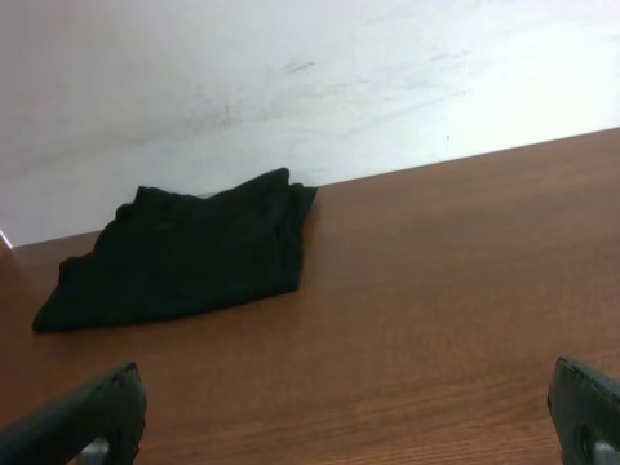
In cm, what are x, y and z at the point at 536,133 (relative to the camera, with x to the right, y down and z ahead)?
(33.1, -14.5, 58.3)

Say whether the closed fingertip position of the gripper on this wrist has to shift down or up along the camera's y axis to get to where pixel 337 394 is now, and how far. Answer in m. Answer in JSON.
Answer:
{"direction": "down", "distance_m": 0.085}

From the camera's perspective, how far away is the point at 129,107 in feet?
1.967

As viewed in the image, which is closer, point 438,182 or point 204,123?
point 438,182

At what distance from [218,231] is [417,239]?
0.783ft

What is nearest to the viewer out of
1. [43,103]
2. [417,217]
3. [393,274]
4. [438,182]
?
[393,274]

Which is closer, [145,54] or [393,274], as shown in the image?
[393,274]

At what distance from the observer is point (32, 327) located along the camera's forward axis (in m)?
0.484

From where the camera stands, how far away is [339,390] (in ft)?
1.010

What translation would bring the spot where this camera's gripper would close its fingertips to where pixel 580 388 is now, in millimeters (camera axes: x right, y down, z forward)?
(45, -3, -17)

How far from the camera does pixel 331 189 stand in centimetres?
62.6

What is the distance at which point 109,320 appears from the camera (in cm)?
45.2

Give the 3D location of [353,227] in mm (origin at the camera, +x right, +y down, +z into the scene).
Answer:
(54, -6, 511)

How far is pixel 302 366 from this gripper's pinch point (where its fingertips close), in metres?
0.256

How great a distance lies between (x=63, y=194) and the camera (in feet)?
2.201

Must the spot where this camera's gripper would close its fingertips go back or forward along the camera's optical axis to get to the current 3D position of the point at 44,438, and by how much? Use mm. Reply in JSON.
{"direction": "back", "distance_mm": 25}

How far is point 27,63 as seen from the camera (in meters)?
0.580

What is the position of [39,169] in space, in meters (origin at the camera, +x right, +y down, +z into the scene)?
(-0.396, -0.092, 0.654)

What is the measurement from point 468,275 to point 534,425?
158 mm

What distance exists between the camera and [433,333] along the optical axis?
1.083 feet

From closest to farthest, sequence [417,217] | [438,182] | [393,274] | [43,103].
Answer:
[393,274] < [417,217] < [438,182] < [43,103]

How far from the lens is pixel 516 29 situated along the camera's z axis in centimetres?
51.7

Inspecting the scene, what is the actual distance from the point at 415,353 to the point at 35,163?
61.4cm

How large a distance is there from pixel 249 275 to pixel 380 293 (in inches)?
5.41

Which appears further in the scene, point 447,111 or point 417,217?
point 447,111

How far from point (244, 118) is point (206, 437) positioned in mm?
423

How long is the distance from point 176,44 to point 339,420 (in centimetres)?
49.6
